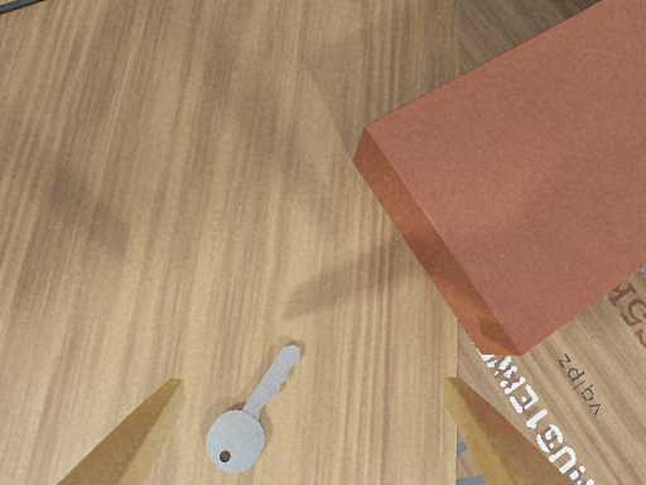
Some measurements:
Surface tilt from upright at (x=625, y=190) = 90°
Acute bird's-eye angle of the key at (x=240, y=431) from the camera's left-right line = 57°
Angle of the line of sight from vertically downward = 15°
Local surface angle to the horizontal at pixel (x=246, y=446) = 0°
